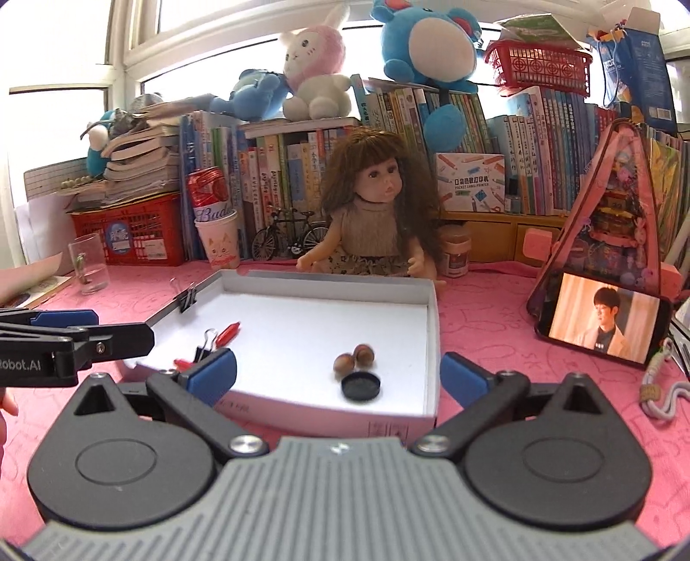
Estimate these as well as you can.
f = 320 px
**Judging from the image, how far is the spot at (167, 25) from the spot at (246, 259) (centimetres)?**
84.5cm

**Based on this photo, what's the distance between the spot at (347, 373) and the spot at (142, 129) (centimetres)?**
72.3cm

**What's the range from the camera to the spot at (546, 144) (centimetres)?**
43.9cm

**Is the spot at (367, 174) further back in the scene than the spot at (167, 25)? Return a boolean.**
False

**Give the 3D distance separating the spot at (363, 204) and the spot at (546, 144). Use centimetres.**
34.6cm

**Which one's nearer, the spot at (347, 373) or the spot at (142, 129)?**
The spot at (347, 373)

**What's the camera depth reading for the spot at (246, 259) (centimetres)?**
60.9cm

